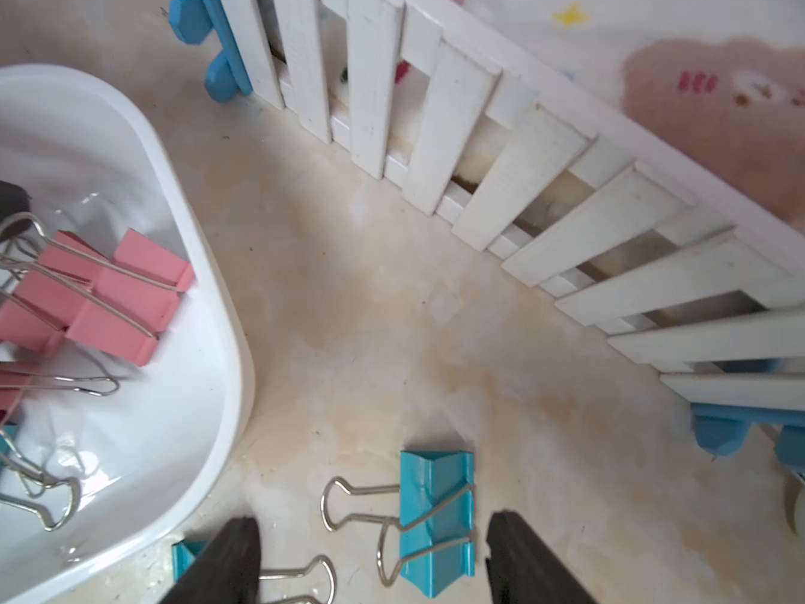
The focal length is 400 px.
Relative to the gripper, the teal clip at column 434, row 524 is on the right.
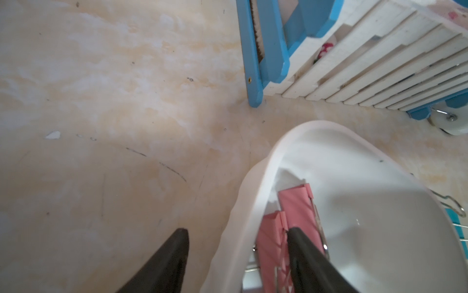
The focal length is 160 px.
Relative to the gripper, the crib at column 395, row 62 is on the right.
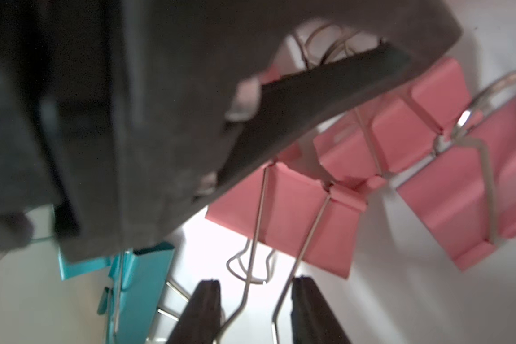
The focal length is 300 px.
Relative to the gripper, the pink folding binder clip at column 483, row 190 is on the right.
